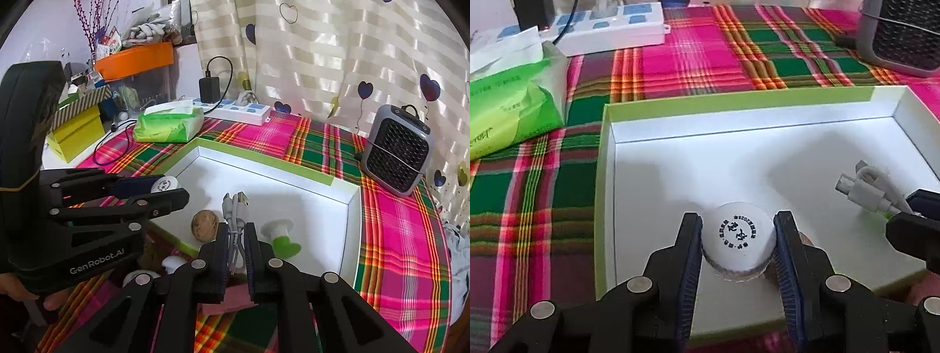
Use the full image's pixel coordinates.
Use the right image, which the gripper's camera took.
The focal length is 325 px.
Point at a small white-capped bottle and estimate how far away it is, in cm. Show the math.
Location: (737, 238)
Edges: (739, 201), (739, 281)
Apparent span = 281 - 201 = 80 px
True span: about 2.9 cm
Distance = focal length * true span / apparent span = 325 * 2.9 / 80 = 11.8 cm
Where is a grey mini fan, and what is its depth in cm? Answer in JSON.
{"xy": [911, 19], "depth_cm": 29.8}
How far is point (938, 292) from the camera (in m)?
0.131
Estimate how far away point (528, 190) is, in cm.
18.4
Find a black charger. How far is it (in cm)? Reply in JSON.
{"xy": [533, 0], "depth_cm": 28.1}
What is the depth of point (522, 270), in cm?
14.5
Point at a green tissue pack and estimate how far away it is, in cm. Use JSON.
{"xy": [494, 108], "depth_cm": 19.7}
